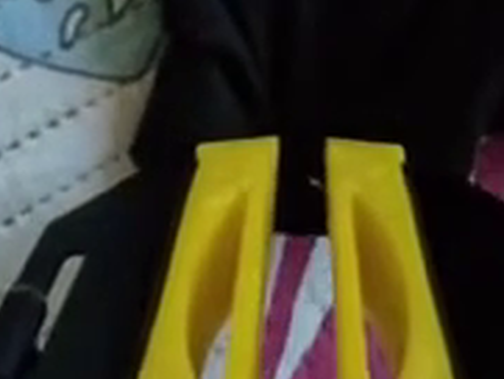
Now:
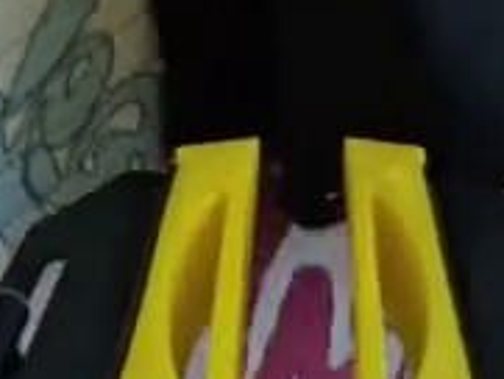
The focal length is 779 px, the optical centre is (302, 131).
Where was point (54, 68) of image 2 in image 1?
out of view
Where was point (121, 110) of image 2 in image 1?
out of view
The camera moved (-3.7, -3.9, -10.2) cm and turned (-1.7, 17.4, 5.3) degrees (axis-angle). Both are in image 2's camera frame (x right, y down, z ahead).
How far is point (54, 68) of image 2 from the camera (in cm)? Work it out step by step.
In image 1: out of view, so can't triangulate
Depth by eye ≈ 22.2 cm
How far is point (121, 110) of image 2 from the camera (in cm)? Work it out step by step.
In image 1: out of view, so can't triangulate
Depth by eye ≈ 24.2 cm
